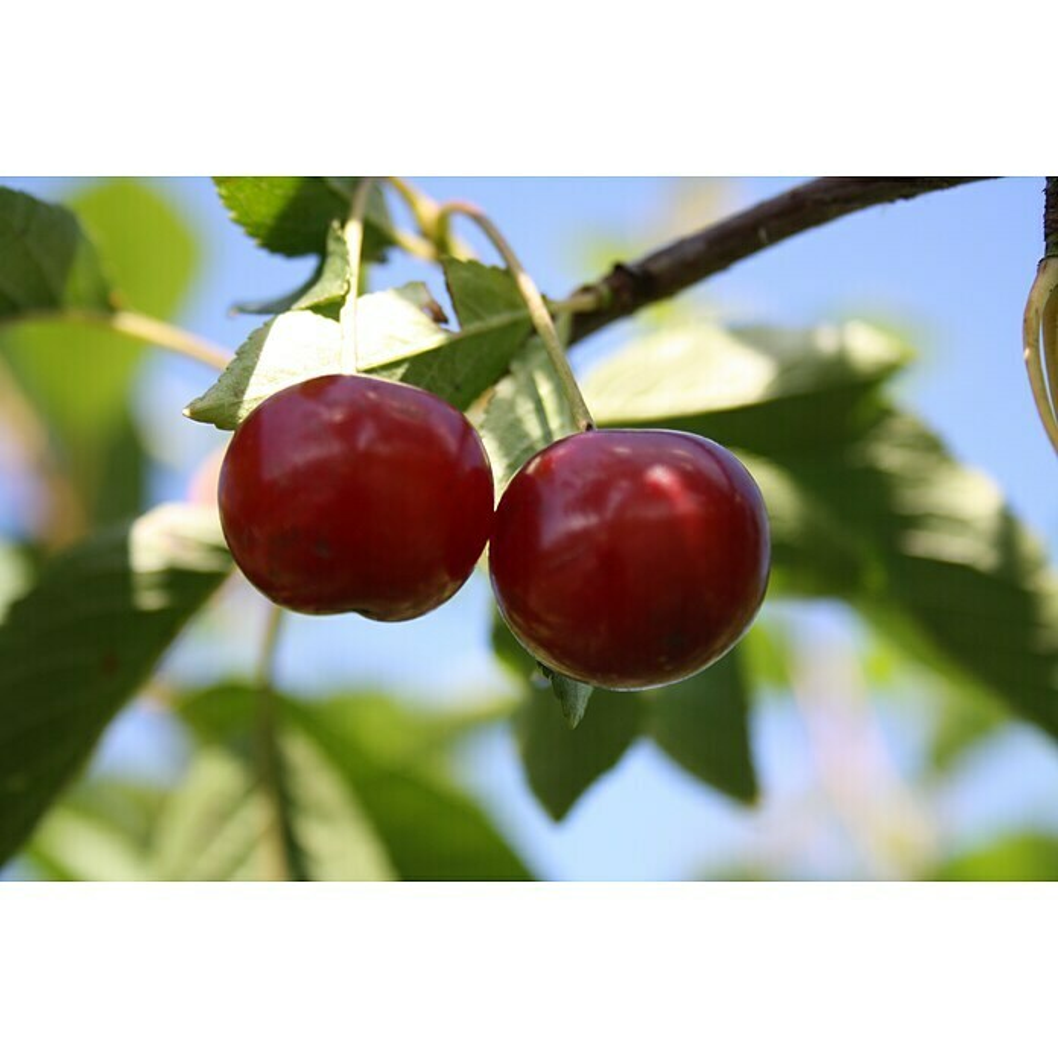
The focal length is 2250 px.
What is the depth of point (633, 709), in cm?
23.8
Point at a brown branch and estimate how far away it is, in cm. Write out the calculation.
Location: (745, 240)
Endpoints: (575, 316), (985, 177)
Apparent span = √((985 - 575)² + (316 - 177)²) = 433 px
Real span ≈ 4.0 cm
Depth = focal length × real span / apparent span = 2250 × 4.0 / 433 = 20.8 cm
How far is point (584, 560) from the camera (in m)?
0.164
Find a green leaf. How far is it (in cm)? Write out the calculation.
Location: (379, 353)
Endpoints: (187, 408), (528, 329)
Apparent span = √((528 - 187)² + (408 - 329)²) = 350 px
Real span ≈ 2.9 cm
Depth = focal length × real span / apparent span = 2250 × 2.9 / 350 = 18.6 cm
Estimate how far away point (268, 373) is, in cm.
17.4
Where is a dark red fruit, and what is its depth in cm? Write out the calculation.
Location: (630, 555)
Endpoints: (493, 579), (766, 534)
Apparent span = √((766 - 493)² + (579 - 534)²) = 277 px
Real span ≈ 2.0 cm
Depth = focal length × real span / apparent span = 2250 × 2.0 / 277 = 16.2 cm
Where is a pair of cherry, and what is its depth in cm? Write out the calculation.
Location: (552, 531)
Endpoints: (224, 471), (762, 581)
Apparent span = √((762 - 224)² + (581 - 471)²) = 549 px
Real span ≈ 4.0 cm
Depth = focal length × real span / apparent span = 2250 × 4.0 / 549 = 16.4 cm
